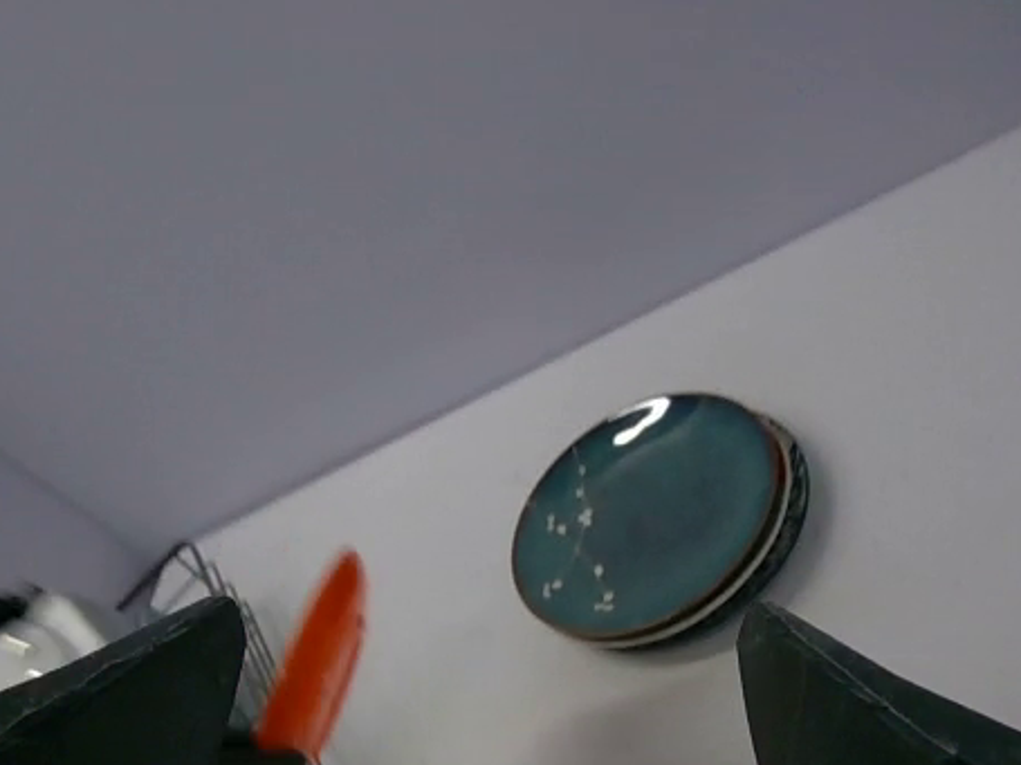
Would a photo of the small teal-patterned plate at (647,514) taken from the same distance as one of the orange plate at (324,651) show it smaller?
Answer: no
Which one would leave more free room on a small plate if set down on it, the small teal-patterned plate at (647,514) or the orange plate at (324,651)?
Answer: the orange plate
